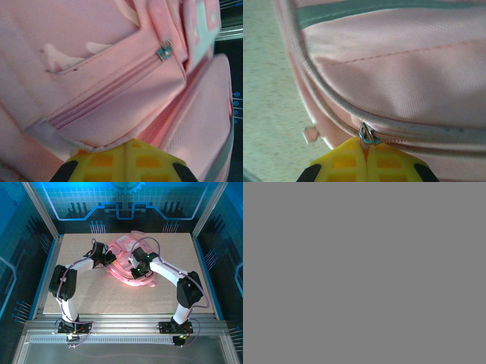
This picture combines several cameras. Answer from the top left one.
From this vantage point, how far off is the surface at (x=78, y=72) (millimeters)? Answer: Approximately 86 millimeters.
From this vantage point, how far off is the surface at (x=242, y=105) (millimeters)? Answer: Approximately 589 millimeters.
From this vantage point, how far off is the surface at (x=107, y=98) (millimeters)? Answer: Approximately 91 millimeters.
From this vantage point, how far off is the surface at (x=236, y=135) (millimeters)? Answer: Approximately 591 millimeters.
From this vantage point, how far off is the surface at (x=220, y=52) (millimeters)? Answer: Approximately 658 millimeters.
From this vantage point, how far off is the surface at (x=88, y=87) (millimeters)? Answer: Approximately 89 millimeters.
